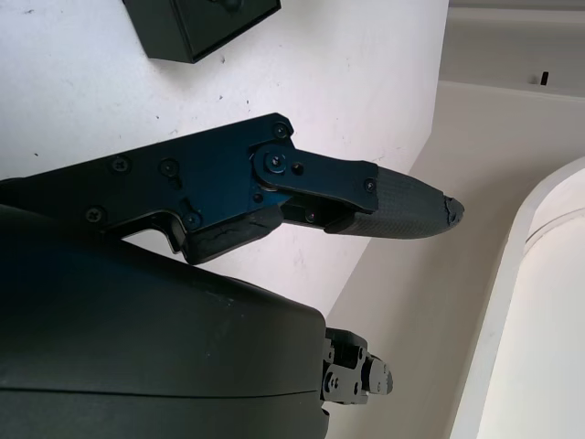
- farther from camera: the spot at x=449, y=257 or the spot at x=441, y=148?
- The spot at x=441, y=148 is farther.
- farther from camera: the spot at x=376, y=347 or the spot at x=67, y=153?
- The spot at x=376, y=347 is farther.
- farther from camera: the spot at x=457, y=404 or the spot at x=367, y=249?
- The spot at x=367, y=249 is farther.
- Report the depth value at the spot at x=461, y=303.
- 733 millimeters from the camera.
